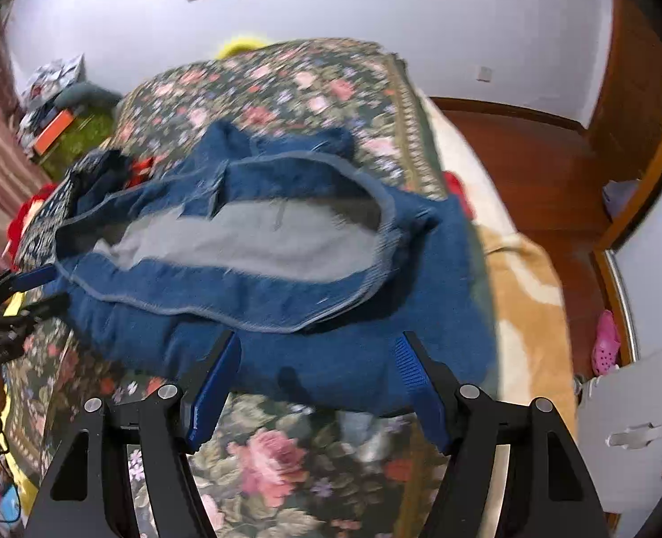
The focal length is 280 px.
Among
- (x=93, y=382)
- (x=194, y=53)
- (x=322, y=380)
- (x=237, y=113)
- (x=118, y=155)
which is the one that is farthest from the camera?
(x=194, y=53)

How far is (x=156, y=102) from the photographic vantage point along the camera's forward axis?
18.65 inches

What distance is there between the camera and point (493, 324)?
0.187m

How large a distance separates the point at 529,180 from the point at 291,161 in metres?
1.199

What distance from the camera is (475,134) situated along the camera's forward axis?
3.661 ft

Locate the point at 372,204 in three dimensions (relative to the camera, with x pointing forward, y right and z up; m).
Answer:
(0.217, 0.034, 0.052)

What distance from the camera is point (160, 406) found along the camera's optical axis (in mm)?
59

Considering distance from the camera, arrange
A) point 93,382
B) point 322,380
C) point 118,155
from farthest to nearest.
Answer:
1. point 118,155
2. point 93,382
3. point 322,380

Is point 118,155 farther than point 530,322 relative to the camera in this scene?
Yes

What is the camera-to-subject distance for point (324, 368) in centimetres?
15.8

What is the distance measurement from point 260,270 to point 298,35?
53.86 inches

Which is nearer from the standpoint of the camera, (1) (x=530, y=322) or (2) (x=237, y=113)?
(1) (x=530, y=322)

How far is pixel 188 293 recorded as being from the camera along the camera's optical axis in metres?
0.190

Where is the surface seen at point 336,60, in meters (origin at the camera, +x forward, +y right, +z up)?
(0.454, 0.019, 0.434)

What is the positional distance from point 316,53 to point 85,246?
56.7 cm

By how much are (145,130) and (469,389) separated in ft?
2.283

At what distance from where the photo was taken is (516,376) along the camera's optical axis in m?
0.166

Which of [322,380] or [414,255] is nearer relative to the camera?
[322,380]

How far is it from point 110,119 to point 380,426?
2073 millimetres

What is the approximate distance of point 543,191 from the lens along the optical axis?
90.3 centimetres

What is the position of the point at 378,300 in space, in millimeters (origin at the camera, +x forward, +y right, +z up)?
(180, 32, -21)

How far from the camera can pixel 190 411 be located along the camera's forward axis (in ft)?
0.201

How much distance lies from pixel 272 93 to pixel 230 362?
0.478m
